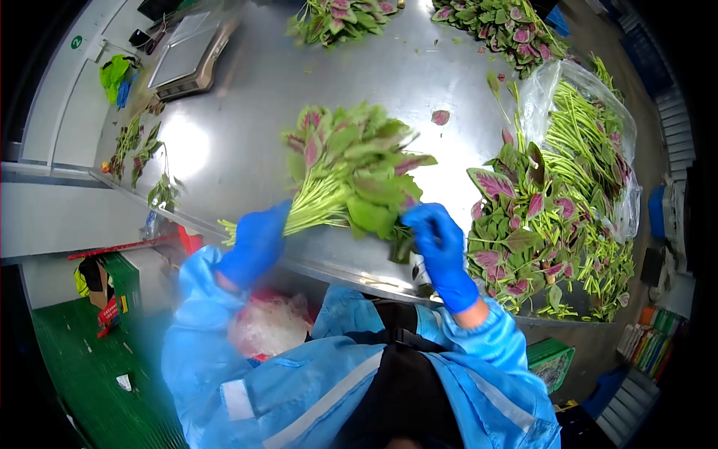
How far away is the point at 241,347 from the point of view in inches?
38.92

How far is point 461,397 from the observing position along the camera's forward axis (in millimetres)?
178

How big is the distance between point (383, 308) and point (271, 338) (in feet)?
2.690

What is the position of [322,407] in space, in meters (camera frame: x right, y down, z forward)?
(-0.027, 0.181, 0.167)

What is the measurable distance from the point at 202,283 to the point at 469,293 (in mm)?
383

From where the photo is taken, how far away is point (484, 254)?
460 mm

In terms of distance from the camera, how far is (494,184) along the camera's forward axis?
471mm

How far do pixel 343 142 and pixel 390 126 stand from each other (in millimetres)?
99

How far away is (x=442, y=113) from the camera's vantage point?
500 millimetres

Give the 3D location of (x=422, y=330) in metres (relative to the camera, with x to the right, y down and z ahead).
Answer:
(0.131, 0.201, 0.371)

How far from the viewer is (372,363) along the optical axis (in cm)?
23.5

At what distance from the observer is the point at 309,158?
1.350ft

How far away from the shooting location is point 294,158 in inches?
20.46

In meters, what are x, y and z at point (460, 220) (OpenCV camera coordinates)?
(0.259, 0.002, 0.504)

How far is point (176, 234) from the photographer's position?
120.6 centimetres

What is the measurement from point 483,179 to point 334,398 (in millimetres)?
520

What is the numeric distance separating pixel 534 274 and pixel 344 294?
51.1cm
